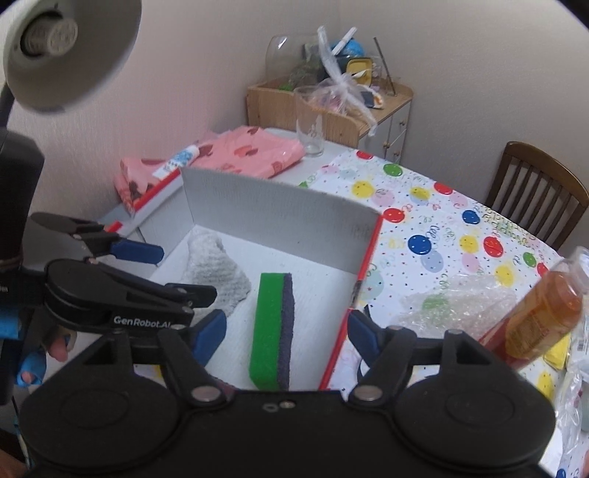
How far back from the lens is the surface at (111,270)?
Approx. 138 mm.
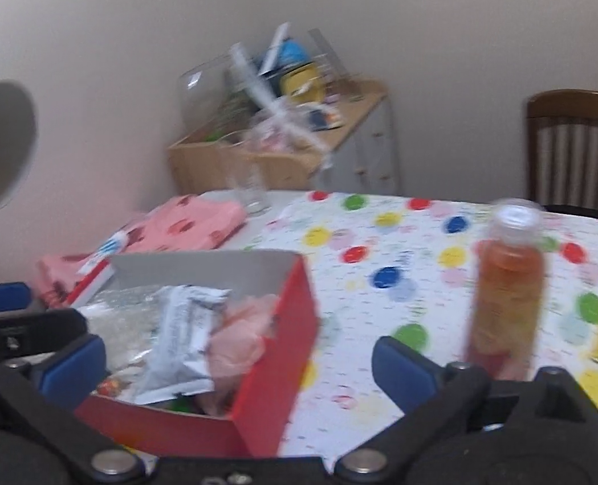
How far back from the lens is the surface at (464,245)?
Approx. 579 mm.
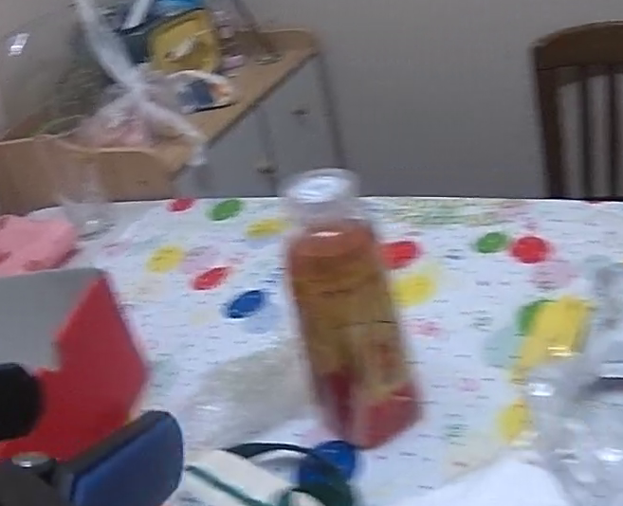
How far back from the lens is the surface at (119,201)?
Approx. 968 mm.
